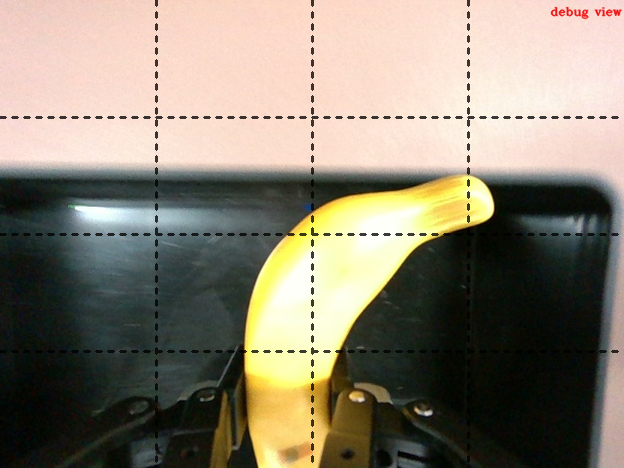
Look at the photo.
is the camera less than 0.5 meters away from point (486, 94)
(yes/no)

yes

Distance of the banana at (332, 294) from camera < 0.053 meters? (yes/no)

no

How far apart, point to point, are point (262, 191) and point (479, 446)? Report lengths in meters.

about 0.170 meters

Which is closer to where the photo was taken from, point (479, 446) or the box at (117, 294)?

point (479, 446)

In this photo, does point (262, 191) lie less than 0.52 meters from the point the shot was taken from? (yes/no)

yes

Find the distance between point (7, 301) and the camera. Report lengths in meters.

about 0.234 meters

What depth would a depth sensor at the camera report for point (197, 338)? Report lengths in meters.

about 0.234 meters

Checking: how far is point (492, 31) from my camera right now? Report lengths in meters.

about 0.216 meters

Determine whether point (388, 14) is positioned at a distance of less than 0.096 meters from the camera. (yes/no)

no

